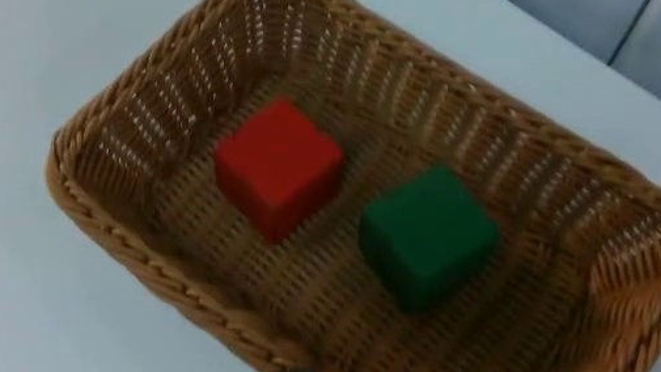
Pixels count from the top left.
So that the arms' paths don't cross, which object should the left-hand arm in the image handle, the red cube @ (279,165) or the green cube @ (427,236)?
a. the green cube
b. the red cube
b. the red cube
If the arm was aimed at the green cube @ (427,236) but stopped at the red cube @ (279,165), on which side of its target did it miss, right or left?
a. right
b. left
b. left
